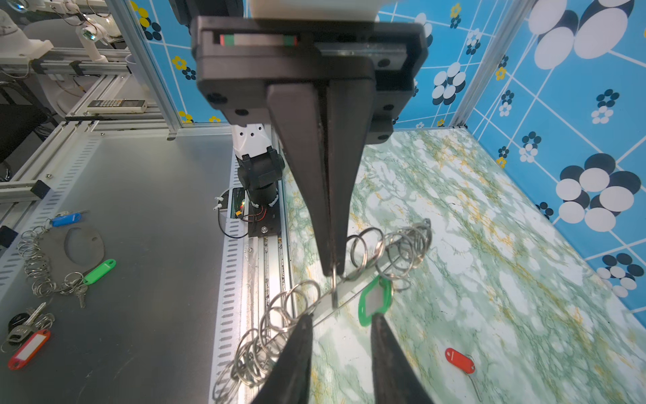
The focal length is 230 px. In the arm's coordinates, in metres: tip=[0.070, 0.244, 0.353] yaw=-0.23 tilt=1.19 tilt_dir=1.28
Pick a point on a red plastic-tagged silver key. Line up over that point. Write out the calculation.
Red plastic-tagged silver key: pixel (459, 360)
Where the gripper would land: (307, 386)
Gap right in the image ~ 0.261 m
Gap up in the image ~ 0.032 m
Image right, in the arm's axes = (cos(yaw), sin(yaw)) = (cos(-0.23), sin(-0.23)) = (0.974, -0.228)
Image up, in the arm's axes = (-sin(yaw), cos(yaw)) = (0.228, 0.974)
Move = gap right * image right + gap up * image up = 0.261 * (0.974, -0.228) + 0.032 * (0.228, 0.974) = (0.262, -0.028) m
New position = tip + move = (0.070, 0.244) + (0.262, -0.028) = (0.332, 0.216) m
Distance to move = sqrt(0.262**2 + (-0.028)**2) = 0.263 m
Lined up to begin with (within 0.02 m)? 0.263 >= 0.02, so no
